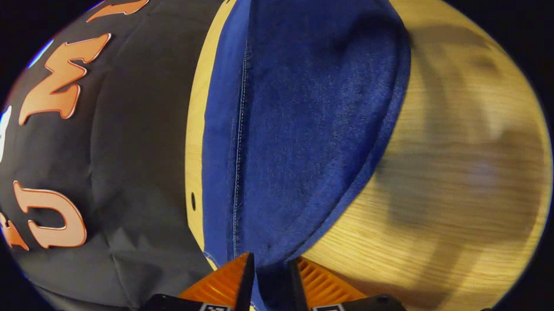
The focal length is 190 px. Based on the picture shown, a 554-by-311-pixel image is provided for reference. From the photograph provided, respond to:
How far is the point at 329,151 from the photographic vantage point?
0.301 feet

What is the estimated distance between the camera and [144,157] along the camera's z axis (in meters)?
0.414

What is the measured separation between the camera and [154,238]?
408 millimetres

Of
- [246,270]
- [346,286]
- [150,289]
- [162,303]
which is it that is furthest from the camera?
[150,289]

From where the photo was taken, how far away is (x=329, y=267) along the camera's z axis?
9.2cm

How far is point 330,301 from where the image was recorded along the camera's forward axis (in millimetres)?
60

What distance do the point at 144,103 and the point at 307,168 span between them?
511 millimetres

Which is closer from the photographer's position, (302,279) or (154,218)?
(302,279)

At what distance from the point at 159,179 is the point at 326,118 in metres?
0.506

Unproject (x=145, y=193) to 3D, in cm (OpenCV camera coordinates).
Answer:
(-36.5, 10.7, 41.6)

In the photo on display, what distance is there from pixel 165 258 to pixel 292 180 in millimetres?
543

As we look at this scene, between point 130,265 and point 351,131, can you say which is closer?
point 351,131

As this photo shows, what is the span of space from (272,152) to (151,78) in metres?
0.512

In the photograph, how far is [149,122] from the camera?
41.7 cm

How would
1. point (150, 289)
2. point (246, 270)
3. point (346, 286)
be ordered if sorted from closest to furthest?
point (346, 286) < point (246, 270) < point (150, 289)

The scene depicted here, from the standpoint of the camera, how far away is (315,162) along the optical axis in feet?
0.327

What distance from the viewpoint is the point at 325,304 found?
5.9cm

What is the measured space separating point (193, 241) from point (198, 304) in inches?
20.44

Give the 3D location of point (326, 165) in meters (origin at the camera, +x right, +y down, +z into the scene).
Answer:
(0.025, 0.006, 0.092)

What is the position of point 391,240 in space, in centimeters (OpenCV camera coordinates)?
(5.4, 4.2, 6.6)

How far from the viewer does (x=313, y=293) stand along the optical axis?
0.070 metres

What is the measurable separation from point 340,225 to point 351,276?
3.7 centimetres

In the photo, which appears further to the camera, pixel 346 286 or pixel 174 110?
pixel 174 110
